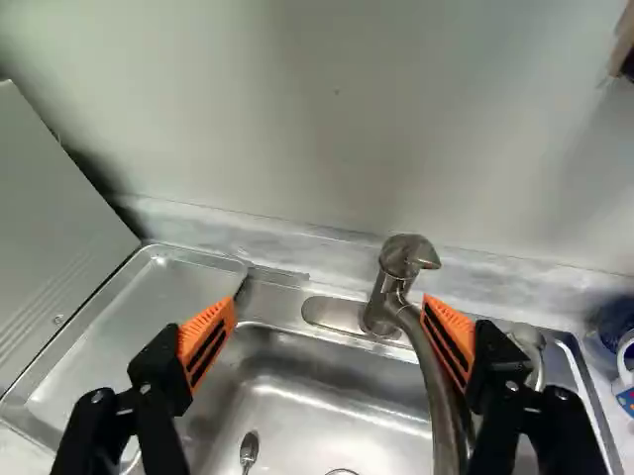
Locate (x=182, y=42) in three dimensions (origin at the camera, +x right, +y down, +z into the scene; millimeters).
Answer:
(-156, -224, 251)

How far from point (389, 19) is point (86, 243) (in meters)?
0.515

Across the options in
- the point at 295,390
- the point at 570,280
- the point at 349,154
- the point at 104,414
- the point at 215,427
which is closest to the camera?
the point at 104,414

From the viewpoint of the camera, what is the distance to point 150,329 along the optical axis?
0.396 metres

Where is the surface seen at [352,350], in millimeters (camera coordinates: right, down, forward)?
(41, 164, 379)

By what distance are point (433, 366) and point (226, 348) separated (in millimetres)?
352

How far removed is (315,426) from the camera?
466 millimetres

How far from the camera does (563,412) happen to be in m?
0.091

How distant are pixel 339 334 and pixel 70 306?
430 mm

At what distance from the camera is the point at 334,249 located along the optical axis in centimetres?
41.2

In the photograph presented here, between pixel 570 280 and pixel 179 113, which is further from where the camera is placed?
pixel 570 280

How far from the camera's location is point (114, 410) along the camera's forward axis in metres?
0.100

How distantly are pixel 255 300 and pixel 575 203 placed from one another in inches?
18.86

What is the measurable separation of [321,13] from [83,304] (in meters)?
0.537

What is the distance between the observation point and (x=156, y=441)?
0.084 meters

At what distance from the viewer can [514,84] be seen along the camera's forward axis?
0.216 meters

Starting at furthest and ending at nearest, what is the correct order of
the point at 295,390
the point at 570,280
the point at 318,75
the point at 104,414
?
the point at 295,390
the point at 570,280
the point at 318,75
the point at 104,414

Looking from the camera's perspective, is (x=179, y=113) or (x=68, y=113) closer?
(x=179, y=113)

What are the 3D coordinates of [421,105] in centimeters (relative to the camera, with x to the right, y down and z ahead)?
(10.0, -15.0, 24.6)

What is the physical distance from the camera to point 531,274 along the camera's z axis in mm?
354

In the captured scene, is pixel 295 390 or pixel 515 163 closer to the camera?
pixel 515 163

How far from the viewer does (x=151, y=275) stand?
46.5 centimetres

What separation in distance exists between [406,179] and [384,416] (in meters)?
0.446
